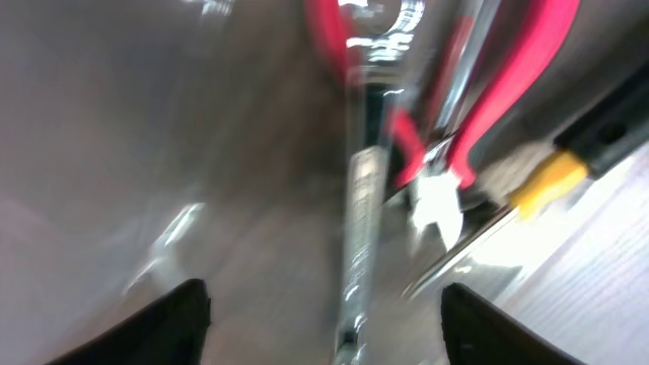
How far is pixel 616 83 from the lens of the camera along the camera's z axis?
115 mm

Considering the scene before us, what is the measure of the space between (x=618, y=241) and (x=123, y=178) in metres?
0.219

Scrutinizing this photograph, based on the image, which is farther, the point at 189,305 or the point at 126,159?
the point at 126,159

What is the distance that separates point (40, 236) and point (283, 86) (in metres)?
0.159

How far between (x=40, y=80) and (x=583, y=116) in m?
0.217

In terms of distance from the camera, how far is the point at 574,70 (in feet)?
0.379

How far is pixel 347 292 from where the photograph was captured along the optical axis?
6.24 inches

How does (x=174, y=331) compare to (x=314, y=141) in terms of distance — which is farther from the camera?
(x=314, y=141)

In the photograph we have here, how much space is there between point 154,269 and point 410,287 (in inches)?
5.11

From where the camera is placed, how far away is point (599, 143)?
0.329ft

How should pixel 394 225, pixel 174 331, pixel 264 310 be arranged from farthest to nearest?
pixel 264 310, pixel 394 225, pixel 174 331

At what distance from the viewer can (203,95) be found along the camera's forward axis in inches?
5.36

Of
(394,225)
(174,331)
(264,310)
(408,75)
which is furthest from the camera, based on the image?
(264,310)

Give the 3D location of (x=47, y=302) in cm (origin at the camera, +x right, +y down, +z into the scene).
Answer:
(-16.4, 7.0, 19.0)

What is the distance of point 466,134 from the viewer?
0.114 meters

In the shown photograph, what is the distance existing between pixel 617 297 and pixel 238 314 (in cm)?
17.6

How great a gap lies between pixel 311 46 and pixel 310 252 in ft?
0.294

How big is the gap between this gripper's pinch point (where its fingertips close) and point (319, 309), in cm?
7.5

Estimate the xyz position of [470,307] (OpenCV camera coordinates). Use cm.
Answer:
(3.4, 2.9, 7.7)

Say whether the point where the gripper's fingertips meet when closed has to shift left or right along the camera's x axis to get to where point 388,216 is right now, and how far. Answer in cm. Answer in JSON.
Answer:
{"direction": "right", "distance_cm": 2.7}

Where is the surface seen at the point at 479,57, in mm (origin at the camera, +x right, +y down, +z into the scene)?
(52, -43, 113)

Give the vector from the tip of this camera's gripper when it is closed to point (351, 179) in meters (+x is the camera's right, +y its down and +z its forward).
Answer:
(0.011, -0.035, 0.044)

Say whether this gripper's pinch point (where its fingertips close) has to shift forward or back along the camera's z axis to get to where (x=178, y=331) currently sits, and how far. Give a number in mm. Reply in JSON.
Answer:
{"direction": "back", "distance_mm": 18}

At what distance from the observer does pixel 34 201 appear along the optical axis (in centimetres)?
16.8

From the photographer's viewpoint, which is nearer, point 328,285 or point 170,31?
point 170,31

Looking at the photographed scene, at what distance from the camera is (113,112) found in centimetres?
14.6

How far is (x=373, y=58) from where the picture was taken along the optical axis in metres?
0.117
